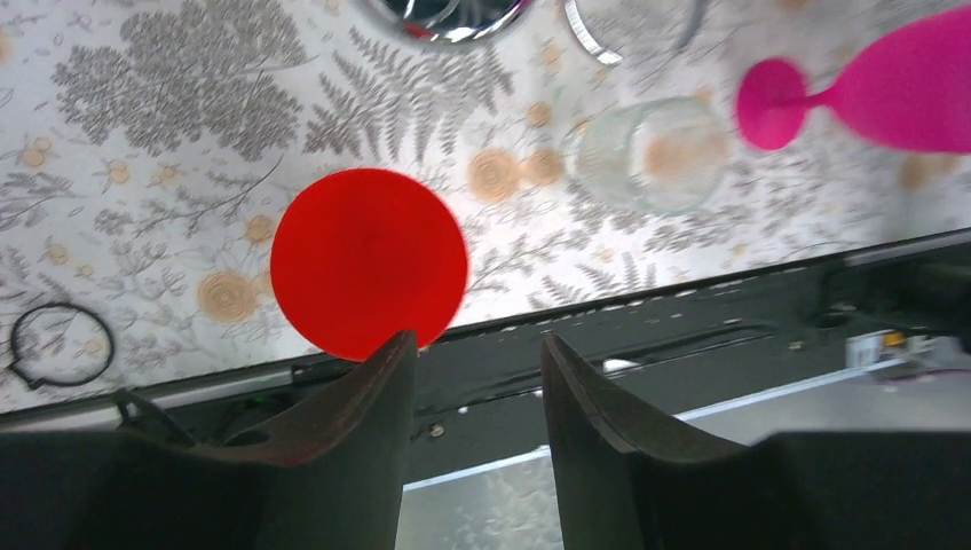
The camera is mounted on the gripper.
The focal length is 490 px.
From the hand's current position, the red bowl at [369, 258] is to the left.
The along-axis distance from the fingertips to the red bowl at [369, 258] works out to 6.6 cm.
